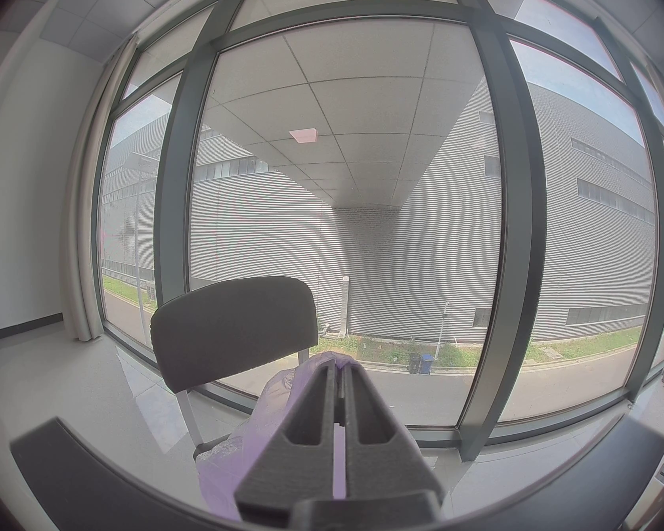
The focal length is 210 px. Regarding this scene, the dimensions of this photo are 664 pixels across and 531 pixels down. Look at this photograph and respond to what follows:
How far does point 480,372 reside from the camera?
65.3 centimetres

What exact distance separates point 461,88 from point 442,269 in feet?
2.015

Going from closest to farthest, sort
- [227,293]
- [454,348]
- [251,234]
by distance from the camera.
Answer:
[227,293] → [454,348] → [251,234]

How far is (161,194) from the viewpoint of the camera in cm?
74.7

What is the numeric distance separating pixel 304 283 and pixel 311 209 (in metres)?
0.360

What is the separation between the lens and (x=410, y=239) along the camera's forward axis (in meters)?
0.707

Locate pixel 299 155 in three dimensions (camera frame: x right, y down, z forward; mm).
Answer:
(-127, -422, 727)

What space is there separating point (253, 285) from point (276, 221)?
0.442 m

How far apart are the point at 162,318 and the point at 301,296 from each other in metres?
0.318

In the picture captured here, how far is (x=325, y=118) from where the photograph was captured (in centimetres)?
65.5

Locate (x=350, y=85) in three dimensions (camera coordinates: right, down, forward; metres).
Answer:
(0.060, -0.598, 0.538)

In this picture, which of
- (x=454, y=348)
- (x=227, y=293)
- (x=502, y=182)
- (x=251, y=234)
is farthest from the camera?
(x=251, y=234)

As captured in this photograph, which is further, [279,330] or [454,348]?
[454,348]

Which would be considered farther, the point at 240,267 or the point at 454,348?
the point at 240,267

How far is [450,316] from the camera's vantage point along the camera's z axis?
70.0cm

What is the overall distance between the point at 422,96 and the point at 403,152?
7.71 inches

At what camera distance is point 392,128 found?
23.12 inches

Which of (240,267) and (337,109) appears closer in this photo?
(337,109)

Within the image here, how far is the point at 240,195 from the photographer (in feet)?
2.755

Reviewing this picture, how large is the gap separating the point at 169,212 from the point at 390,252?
1009mm

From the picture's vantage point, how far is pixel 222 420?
793 mm

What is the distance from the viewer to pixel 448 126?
1.807 ft

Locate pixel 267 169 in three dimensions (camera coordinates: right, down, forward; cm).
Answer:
(-27.5, -40.7, 79.6)
